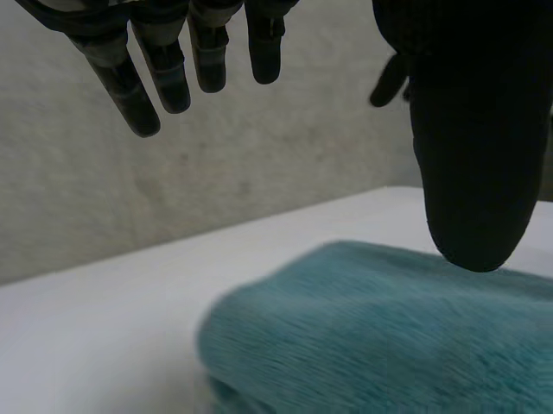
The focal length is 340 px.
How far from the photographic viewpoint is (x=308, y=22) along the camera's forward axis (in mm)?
710

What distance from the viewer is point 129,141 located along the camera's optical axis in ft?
1.837

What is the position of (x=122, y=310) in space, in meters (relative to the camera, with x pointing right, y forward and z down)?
(-0.173, 0.377, 0.112)

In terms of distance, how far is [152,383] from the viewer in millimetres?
254

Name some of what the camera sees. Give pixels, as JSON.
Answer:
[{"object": "towel", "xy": [388, 346]}]

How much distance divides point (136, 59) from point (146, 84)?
0.042m

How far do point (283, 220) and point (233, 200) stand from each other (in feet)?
0.355

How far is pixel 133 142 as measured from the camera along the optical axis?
0.564 meters

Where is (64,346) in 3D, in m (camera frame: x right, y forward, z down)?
(-0.202, 0.319, 0.130)

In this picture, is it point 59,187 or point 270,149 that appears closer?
point 59,187

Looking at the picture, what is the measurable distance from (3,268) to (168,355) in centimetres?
37.6

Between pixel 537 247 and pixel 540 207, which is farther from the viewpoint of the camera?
pixel 540 207

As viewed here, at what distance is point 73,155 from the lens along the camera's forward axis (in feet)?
1.708

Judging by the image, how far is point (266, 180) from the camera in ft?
2.341

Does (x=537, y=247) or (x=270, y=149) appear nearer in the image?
(x=537, y=247)

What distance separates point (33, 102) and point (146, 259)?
28.1 centimetres

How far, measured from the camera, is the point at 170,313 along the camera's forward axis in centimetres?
35.5

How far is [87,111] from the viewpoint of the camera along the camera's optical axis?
1.713 feet
